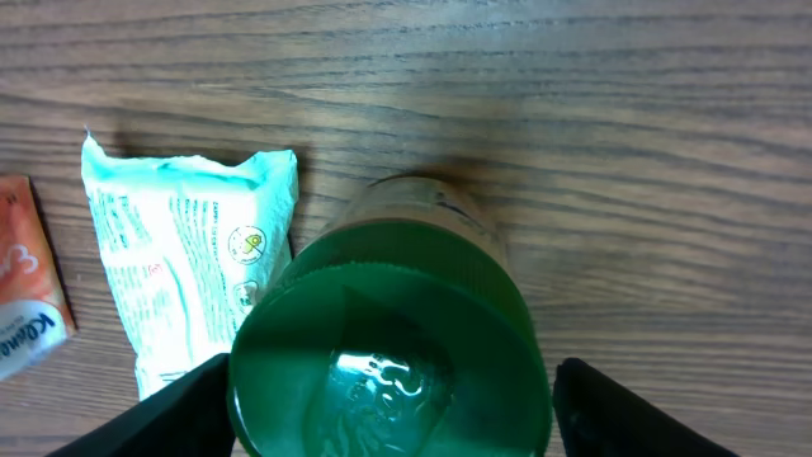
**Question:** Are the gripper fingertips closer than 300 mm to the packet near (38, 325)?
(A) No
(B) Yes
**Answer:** (B)

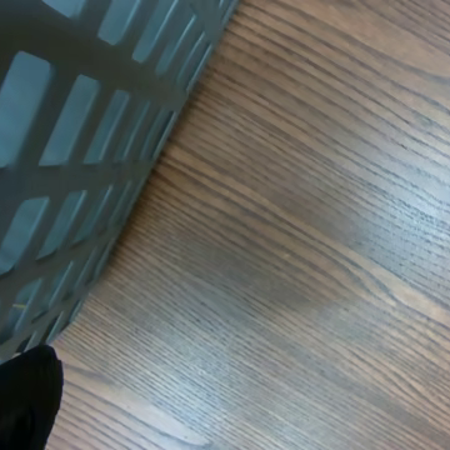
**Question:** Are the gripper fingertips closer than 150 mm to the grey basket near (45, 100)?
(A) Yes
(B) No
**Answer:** (A)

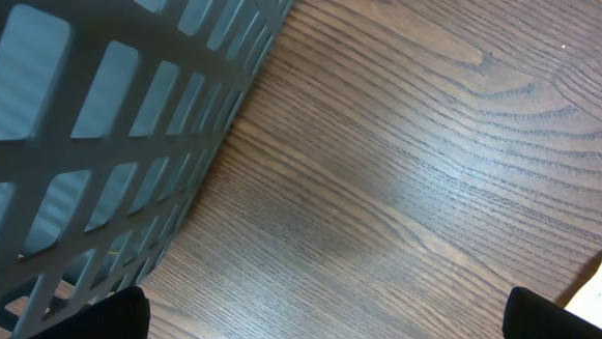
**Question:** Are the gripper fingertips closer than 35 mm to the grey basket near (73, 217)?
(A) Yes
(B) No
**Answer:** (B)

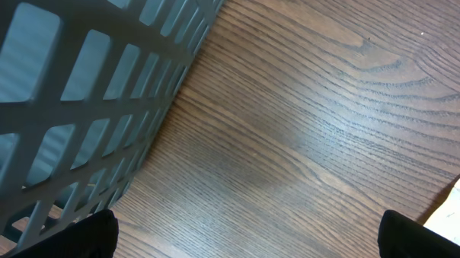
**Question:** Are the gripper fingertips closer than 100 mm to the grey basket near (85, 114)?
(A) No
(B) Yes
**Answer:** (B)

